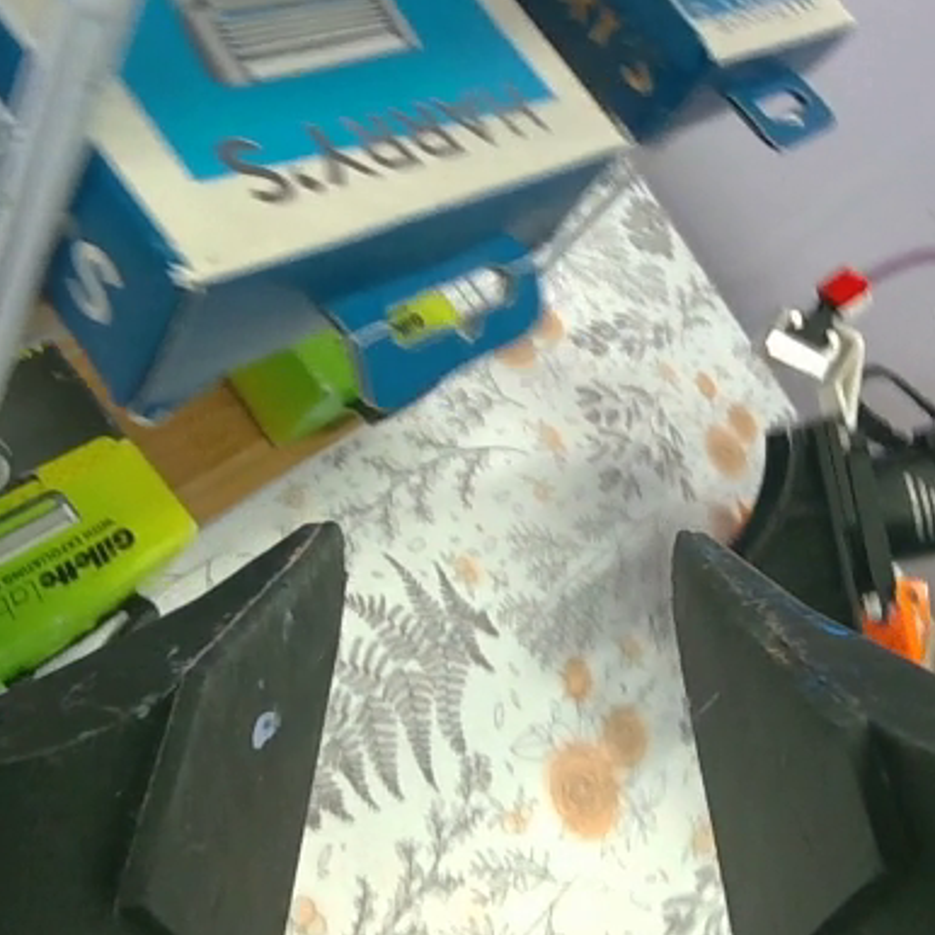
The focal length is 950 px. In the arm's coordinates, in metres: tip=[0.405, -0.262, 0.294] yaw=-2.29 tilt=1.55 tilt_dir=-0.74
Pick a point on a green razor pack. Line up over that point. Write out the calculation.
Green razor pack: at (73, 517)
Where the gripper would land: (72, 883)
Offset right in the picture ≈ -0.045 m
Offset up in the picture ≈ 0.097 m
Picture right, in the arm's axes = (cos(yaw), sin(yaw)) = (cos(-2.29), sin(-2.29)) = (-0.659, -0.752)
Picture up, in the arm's axes = (-sin(yaw), cos(yaw)) = (0.752, -0.659)
Move = offset right × picture right + offset up × picture up = -0.045 × (-0.659, -0.752) + 0.097 × (0.752, -0.659) = (0.103, -0.030) m
Target = tip + move = (0.405, -0.262) + (0.103, -0.030) = (0.508, -0.292) m
Length of the move = √(0.103² + (-0.030)²) = 0.107 m
Lined up before the move (within 0.02 m)? 0.107 ≥ 0.02, so no
